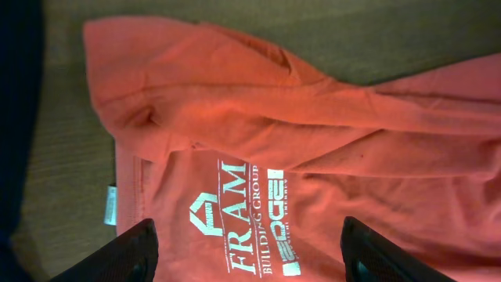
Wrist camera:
In image terms, the vertical direction the white care label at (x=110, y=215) must move to reach the T-shirt at (x=267, y=150) is up.
Since the T-shirt at (x=267, y=150) won't move, the white care label must go to the right in the image to meet it.
